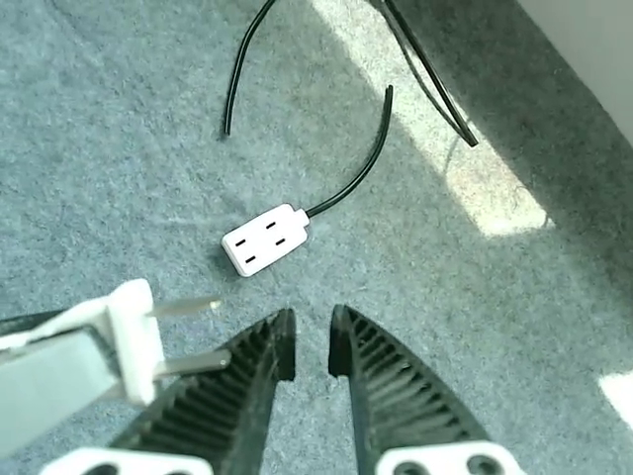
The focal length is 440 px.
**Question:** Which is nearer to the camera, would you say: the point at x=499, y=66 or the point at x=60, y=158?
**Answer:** the point at x=60, y=158

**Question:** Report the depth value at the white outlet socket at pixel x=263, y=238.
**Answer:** 27.8 centimetres

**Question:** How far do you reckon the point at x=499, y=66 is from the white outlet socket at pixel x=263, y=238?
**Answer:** 24.2 centimetres

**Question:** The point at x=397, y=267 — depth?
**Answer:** 31.7 centimetres

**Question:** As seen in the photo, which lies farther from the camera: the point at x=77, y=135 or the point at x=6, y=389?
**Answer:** the point at x=77, y=135

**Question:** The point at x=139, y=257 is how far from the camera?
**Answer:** 28.0 centimetres

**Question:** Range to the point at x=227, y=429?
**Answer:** 8.4 centimetres

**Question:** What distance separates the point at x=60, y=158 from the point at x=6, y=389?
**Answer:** 21.4 centimetres

